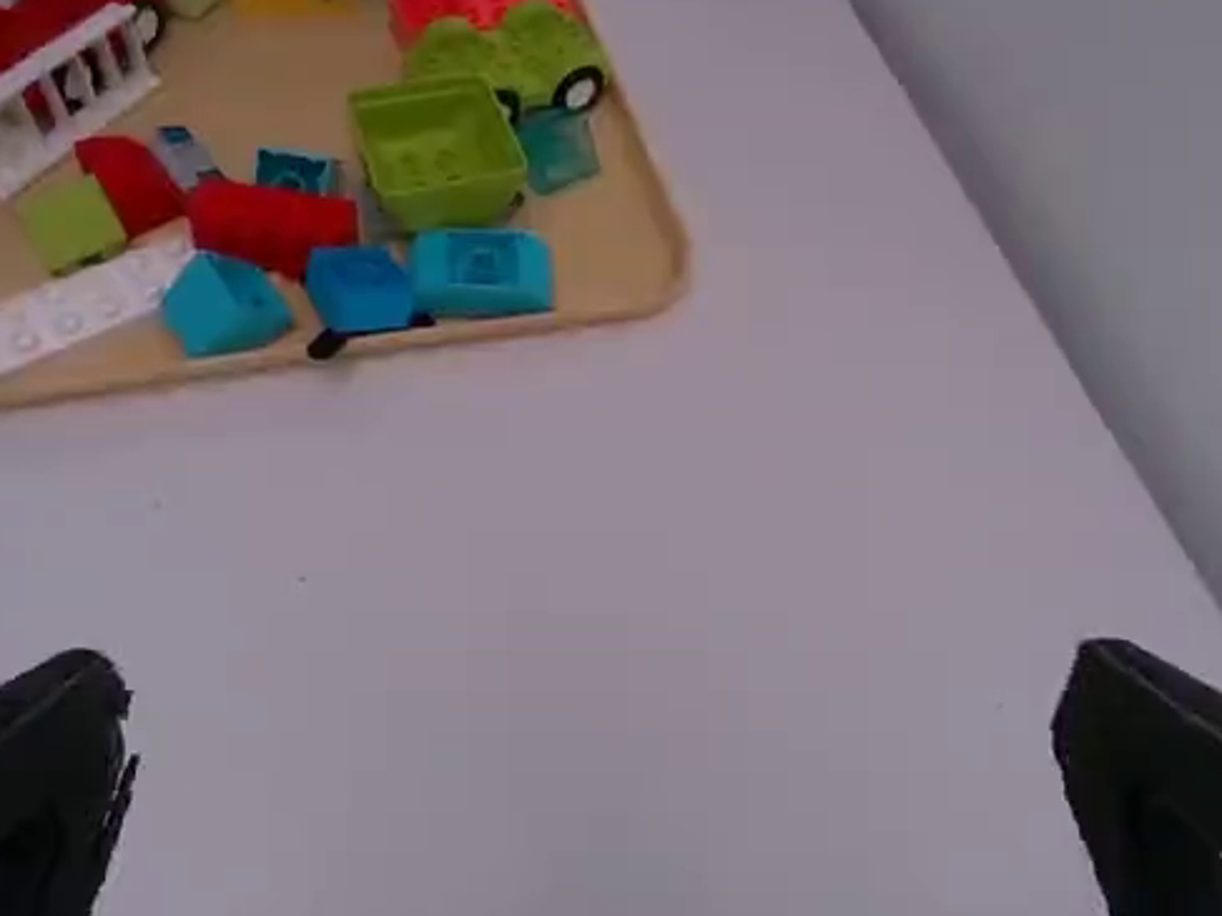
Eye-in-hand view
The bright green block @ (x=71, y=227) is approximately 1.3 inches in width.
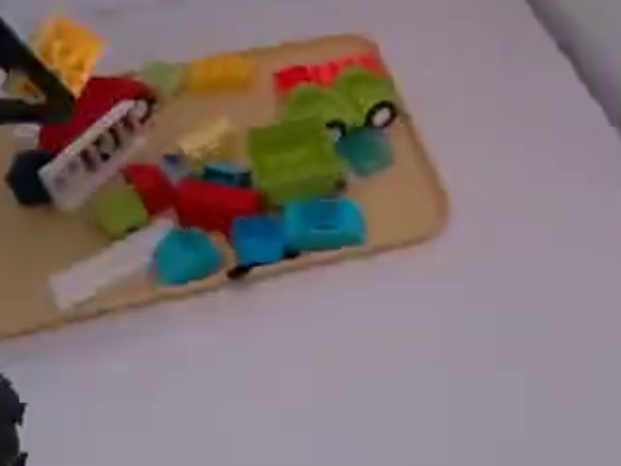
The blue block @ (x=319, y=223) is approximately 1.5 inches in width.
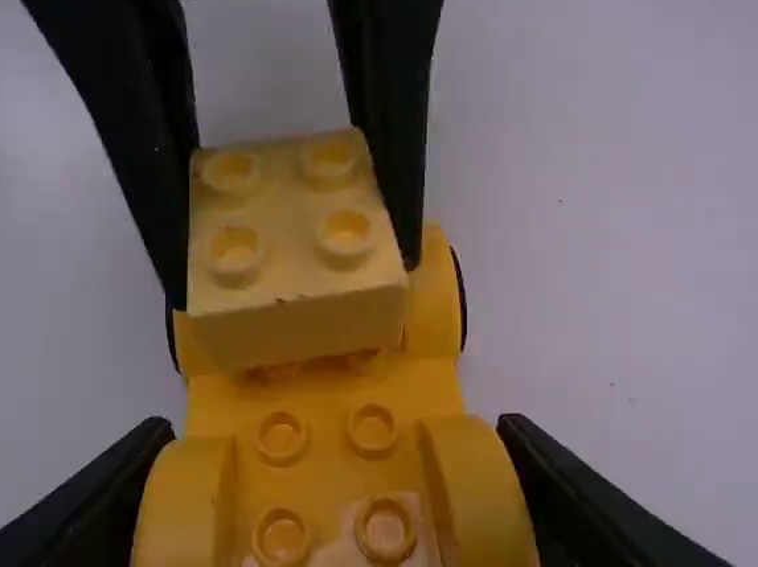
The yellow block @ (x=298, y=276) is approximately 1.3 inches in width.
